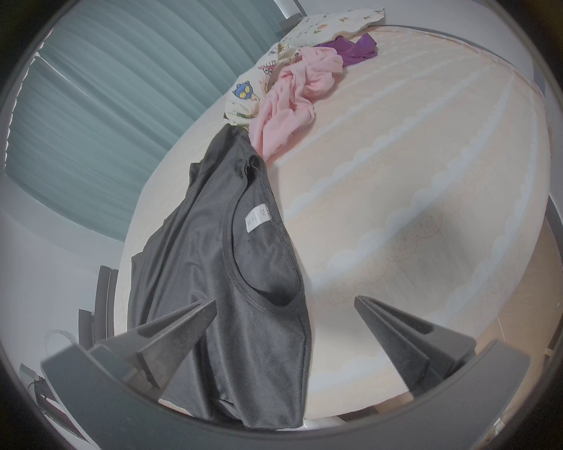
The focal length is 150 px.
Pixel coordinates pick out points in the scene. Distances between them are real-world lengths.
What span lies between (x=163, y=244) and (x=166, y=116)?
146.7 centimetres

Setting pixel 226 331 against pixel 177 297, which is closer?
pixel 226 331

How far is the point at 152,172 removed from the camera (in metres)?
1.294

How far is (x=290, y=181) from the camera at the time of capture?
174mm

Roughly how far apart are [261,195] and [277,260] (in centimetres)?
8.3

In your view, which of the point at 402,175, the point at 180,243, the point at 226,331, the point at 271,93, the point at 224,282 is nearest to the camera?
the point at 402,175

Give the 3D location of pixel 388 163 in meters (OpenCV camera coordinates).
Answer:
(0.104, -0.060, 0.121)

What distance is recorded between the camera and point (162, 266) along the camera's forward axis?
25.3cm

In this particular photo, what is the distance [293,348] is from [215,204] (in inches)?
8.60

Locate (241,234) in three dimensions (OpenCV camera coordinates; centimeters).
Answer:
(-4.6, 1.1, 17.6)

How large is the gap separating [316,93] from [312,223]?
23.3 centimetres

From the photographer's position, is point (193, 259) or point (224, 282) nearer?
point (224, 282)

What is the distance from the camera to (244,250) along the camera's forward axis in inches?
6.49

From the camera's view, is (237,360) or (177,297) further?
(177,297)

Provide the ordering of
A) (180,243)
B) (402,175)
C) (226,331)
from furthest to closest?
(180,243) → (226,331) → (402,175)

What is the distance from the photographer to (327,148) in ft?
0.547

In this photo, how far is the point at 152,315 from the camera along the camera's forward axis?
21.5 centimetres

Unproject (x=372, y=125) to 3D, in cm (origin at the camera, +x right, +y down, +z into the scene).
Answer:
(11.1, -12.1, 14.6)

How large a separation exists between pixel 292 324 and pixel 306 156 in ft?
0.588

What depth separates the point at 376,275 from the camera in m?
0.096

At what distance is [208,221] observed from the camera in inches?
8.77

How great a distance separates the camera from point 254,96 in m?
0.225

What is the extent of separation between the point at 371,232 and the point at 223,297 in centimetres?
15.9
